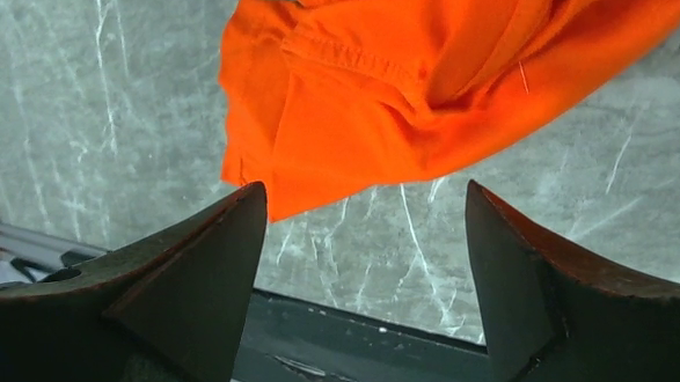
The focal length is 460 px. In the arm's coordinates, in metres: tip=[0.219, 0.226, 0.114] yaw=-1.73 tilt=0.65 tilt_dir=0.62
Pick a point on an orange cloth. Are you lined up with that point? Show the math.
Orange cloth: at (410, 81)
Where the gripper would land, going straight down: (451, 113)
Offset right in the picture ≈ -0.021 m
Offset up in the picture ≈ 0.013 m
Picture right, in the arm's axes = (cos(yaw), sin(yaw)) = (cos(-1.73), sin(-1.73)) = (-0.159, -0.987)
Picture up, in the arm's axes = (-sin(yaw), cos(yaw)) = (0.987, -0.159)
Move = offset right × picture right + offset up × picture up = -0.021 × (-0.159, -0.987) + 0.013 × (0.987, -0.159) = (0.016, 0.019) m
New position = tip + move = (0.219, 0.226) + (0.016, 0.019) = (0.235, 0.245) m
Length of the move = √(0.016² + 0.019²) = 0.025 m
Lined up (within 0.02 m)? 0.025 ≥ 0.02, so no
